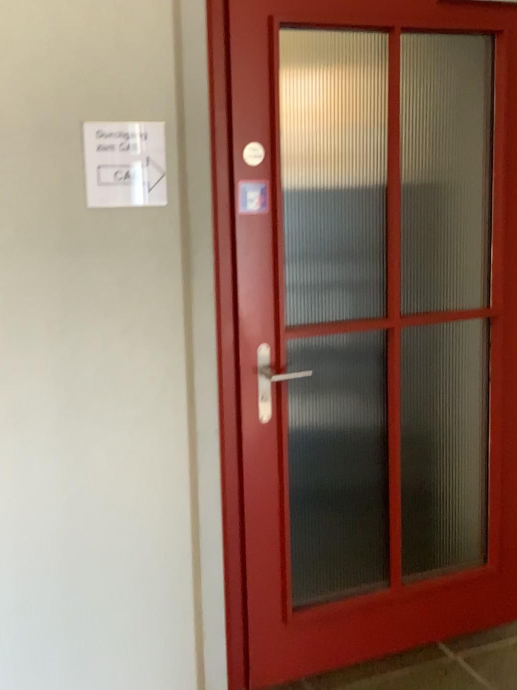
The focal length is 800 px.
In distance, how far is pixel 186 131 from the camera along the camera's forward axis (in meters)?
2.07

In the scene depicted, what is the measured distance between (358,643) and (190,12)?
199 centimetres

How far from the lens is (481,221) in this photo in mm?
2892

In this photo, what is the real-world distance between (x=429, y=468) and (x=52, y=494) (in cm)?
150

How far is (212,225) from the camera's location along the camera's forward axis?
7.22 feet

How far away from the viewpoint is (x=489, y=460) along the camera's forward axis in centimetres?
283

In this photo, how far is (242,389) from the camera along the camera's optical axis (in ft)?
7.75

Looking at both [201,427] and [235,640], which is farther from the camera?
[235,640]

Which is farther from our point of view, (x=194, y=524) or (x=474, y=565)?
(x=474, y=565)

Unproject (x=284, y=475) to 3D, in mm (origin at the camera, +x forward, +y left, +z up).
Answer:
(2421, -75, -388)

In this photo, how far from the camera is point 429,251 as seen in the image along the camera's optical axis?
297cm

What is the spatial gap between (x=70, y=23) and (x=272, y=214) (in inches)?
29.3

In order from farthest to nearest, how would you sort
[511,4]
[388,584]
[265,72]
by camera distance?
[388,584] > [511,4] > [265,72]

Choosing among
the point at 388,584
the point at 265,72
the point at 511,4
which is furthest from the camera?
the point at 388,584

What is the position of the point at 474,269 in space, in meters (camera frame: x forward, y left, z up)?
(2.96, -0.79, 0.28)

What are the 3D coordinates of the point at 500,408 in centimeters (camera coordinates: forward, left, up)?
(280, -83, -22)

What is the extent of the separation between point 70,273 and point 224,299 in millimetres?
454

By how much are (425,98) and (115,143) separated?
4.32 feet

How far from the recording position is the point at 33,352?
80.5 inches

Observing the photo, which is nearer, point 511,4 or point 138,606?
point 138,606

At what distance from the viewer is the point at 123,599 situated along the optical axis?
2.26m

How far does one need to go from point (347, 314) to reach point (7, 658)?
1491 millimetres

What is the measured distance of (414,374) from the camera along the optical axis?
2977 mm
